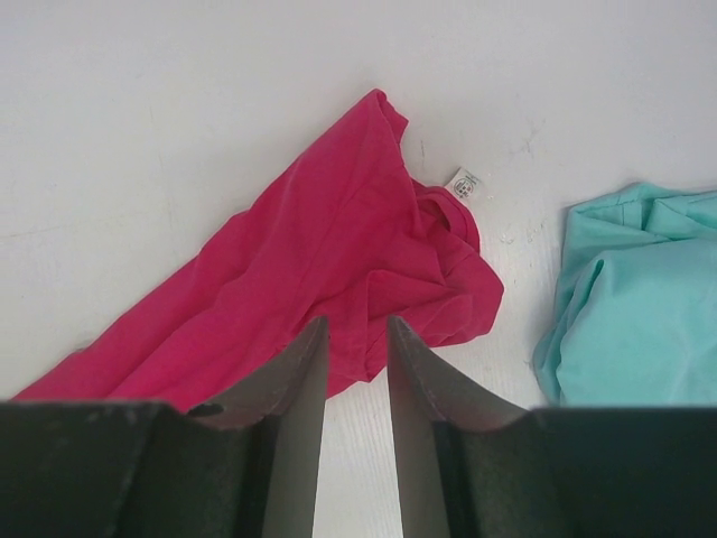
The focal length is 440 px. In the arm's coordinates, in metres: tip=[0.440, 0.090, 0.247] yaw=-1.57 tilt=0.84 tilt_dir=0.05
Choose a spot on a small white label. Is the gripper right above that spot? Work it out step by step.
Small white label: at (464, 184)
Going straight down, the gripper lands at: (373, 285)
Gap right in the image ≈ 0.075 m
Gap up in the image ≈ 0.083 m
Image right, in the arm's axes = (cos(yaw), sin(yaw)) = (cos(-1.57), sin(-1.57)) = (0.001, -1.000)
Image up, in the arm's axes = (-sin(yaw), cos(yaw)) = (1.000, 0.001)
Move = gap right · image right + gap up · image up = 0.075 · (0.001, -1.000) + 0.083 · (1.000, 0.001) = (0.083, -0.075) m
Goal = tip + move = (0.440, 0.090) + (0.083, -0.075) = (0.523, 0.015) m
Distance to move = √(0.083² + (-0.075)²) = 0.112 m
Lined up (within 0.02 m)? 0.112 ≥ 0.02, so no
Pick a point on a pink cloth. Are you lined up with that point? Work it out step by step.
Pink cloth: at (347, 241)
Going straight down, the gripper lands at: (373, 285)
Gap right in the image ≈ -0.021 m
Gap up in the image ≈ 0.036 m
Image right, in the arm's axes = (cos(yaw), sin(yaw)) = (cos(-1.57), sin(-1.57)) = (0.001, -1.000)
Image up, in the arm's axes = (-sin(yaw), cos(yaw)) = (1.000, 0.001)
Move = gap right · image right + gap up · image up = -0.021 · (0.001, -1.000) + 0.036 · (1.000, 0.001) = (0.036, 0.021) m
Goal = tip + move = (0.440, 0.090) + (0.036, 0.021) = (0.476, 0.111) m
Distance to move = √(0.036² + 0.021²) = 0.042 m
Lined up (within 0.02 m)? 0.042 ≥ 0.02, so no
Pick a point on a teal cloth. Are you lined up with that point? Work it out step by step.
Teal cloth: at (631, 341)
Going straight down, the gripper lands at: (373, 285)
Gap right in the image ≈ 0.191 m
Gap up in the image ≈ -0.040 m
Image right, in the arm's axes = (cos(yaw), sin(yaw)) = (cos(-1.57), sin(-1.57)) = (0.001, -1.000)
Image up, in the arm's axes = (-sin(yaw), cos(yaw)) = (1.000, 0.001)
Move = gap right · image right + gap up · image up = 0.191 · (0.001, -1.000) + (-0.040) · (1.000, 0.001) = (-0.040, -0.191) m
Goal = tip + move = (0.440, 0.090) + (-0.040, -0.191) = (0.400, -0.101) m
Distance to move = √((-0.040)² + (-0.191)²) = 0.195 m
Lined up (within 0.02 m)? 0.195 ≥ 0.02, so no
